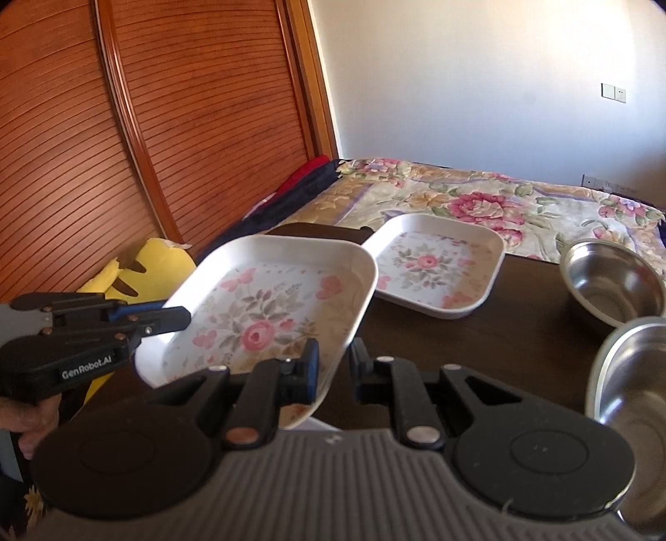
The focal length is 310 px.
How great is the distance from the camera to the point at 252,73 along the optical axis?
83.4 cm

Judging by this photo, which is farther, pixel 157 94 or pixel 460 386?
pixel 157 94

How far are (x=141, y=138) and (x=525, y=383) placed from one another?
2.850ft

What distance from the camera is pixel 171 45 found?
1.871 ft

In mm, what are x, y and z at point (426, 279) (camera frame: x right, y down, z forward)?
(86, 5, 290)

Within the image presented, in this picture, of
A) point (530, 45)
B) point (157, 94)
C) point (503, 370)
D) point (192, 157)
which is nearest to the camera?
point (503, 370)

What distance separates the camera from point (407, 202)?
98.6 centimetres

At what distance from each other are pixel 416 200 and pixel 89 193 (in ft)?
3.214

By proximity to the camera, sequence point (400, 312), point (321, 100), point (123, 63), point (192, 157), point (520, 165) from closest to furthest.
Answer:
1. point (400, 312)
2. point (123, 63)
3. point (192, 157)
4. point (520, 165)
5. point (321, 100)

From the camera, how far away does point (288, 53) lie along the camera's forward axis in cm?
91.6

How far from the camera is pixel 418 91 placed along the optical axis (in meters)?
1.607

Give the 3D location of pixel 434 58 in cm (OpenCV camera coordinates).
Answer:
(57.4, -127.6, 141.6)

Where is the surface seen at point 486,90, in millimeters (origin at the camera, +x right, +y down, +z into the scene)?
(862, -1059, 1388)

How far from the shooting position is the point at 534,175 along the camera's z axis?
1523 mm

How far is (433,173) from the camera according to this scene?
1.176 meters

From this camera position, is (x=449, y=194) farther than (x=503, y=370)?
Yes

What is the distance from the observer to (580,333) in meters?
0.198

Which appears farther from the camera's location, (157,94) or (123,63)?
(157,94)

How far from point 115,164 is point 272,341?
741 millimetres

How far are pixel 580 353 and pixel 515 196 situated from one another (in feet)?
3.060

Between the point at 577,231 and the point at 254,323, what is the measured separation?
97.0 cm

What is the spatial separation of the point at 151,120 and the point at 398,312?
2.525 feet

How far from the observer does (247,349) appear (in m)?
0.165
